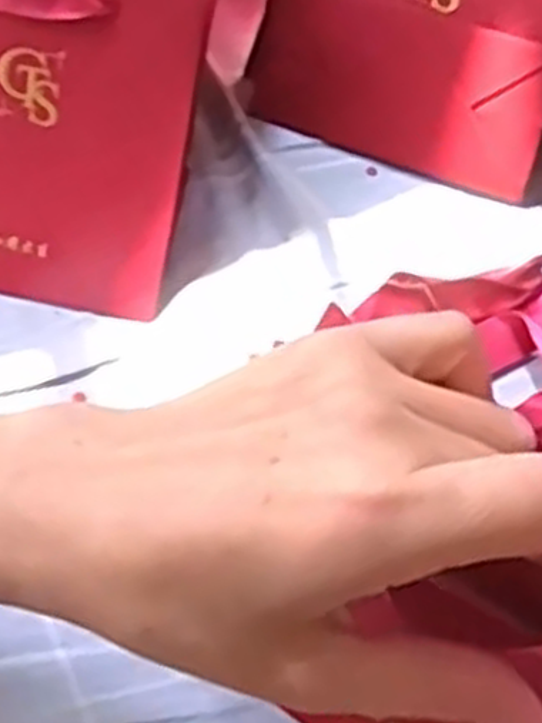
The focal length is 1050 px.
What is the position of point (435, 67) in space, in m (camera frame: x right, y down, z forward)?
(0.078, -0.138, 0.489)

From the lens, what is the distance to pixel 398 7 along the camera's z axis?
0.493m

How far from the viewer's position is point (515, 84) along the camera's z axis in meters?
0.473

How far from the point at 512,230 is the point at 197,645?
0.307m

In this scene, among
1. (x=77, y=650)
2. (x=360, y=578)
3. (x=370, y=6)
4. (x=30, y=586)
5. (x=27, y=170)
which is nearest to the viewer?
(x=360, y=578)

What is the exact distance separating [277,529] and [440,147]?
12.70 inches

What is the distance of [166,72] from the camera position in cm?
42.2

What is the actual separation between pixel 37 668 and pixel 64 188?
192mm

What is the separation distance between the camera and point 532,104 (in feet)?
1.550

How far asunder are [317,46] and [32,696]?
1.065 ft

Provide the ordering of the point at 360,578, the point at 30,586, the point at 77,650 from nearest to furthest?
the point at 360,578, the point at 30,586, the point at 77,650

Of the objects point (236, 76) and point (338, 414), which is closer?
point (338, 414)

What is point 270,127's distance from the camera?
1.682 ft

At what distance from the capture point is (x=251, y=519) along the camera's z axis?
8.35 inches

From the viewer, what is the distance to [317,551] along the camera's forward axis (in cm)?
20.6

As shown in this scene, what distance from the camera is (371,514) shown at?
20.2 centimetres

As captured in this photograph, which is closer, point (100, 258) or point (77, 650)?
point (77, 650)

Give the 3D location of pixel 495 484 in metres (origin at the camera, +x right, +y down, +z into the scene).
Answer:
(0.044, 0.024, 0.207)

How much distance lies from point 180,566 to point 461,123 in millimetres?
326

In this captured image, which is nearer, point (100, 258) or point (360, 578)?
point (360, 578)

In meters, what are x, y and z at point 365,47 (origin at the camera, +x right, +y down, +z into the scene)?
(0.046, -0.152, 0.502)

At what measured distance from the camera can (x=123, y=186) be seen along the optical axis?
0.432 meters
